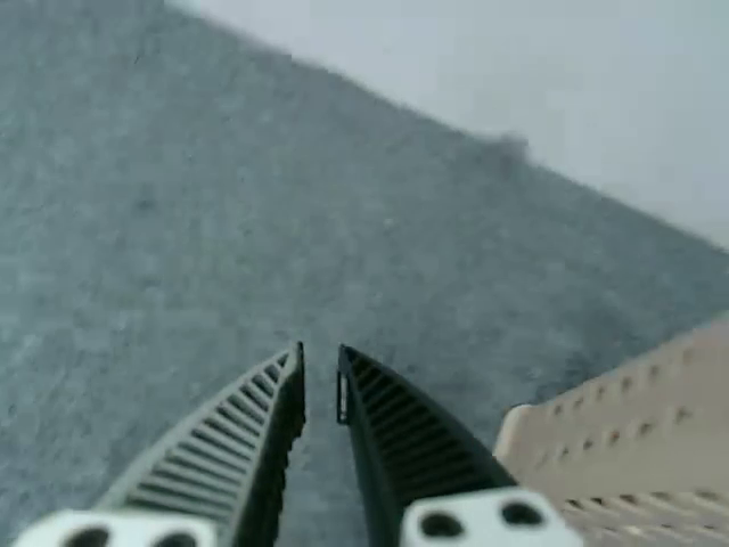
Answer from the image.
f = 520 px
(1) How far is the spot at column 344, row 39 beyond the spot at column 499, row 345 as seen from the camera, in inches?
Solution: About 2.6 in.
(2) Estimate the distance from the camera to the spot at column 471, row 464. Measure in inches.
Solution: About 3.3 in.
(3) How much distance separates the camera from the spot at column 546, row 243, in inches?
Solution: About 14.4 in.
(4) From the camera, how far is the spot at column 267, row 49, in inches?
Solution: About 14.3 in.
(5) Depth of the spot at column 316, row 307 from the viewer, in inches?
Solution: About 11.3 in.
